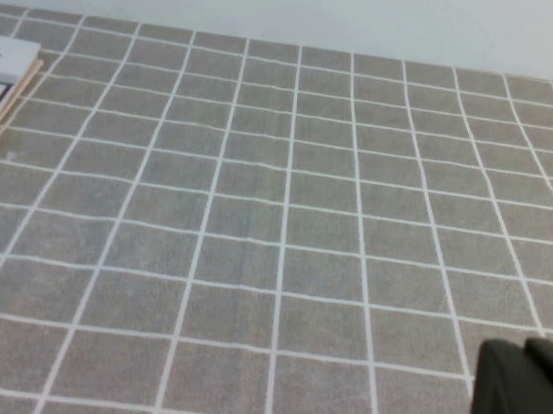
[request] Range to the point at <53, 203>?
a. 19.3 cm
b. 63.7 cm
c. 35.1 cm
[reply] c
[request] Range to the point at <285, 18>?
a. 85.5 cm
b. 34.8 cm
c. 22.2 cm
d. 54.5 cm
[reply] d
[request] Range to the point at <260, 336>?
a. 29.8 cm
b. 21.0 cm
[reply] a
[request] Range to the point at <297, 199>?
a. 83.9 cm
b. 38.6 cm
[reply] b
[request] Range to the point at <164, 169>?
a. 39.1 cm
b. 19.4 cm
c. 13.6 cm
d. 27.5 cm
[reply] a
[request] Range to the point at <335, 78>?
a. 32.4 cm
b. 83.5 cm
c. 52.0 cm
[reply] c
